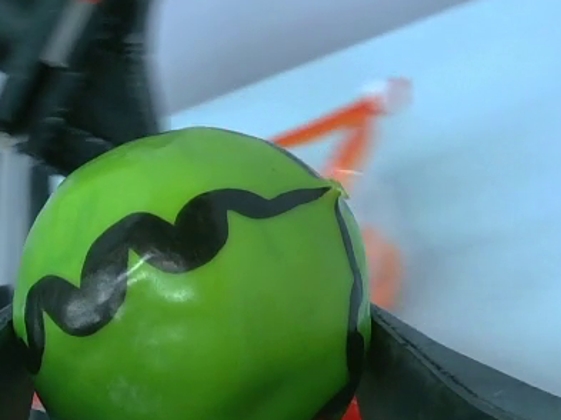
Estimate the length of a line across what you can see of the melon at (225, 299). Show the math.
True size ≈ 7.4 cm
Opposite edges: (30, 366), (364, 252)
Size in the image = sqrt((364 - 30)^2 + (366 - 252)^2) = 353 px
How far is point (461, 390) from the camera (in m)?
0.09
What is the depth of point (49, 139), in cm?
25.3
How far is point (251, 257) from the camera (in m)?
0.10
